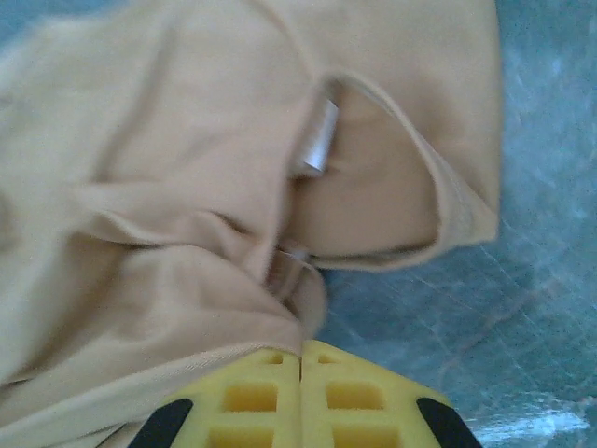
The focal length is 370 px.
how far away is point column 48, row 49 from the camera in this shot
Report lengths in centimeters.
23.0
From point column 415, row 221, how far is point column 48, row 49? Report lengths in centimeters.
25.1
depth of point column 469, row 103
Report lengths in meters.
0.130
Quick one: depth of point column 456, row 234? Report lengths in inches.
4.8
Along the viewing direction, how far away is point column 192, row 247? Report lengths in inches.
5.8
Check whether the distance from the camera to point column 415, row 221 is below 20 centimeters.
yep
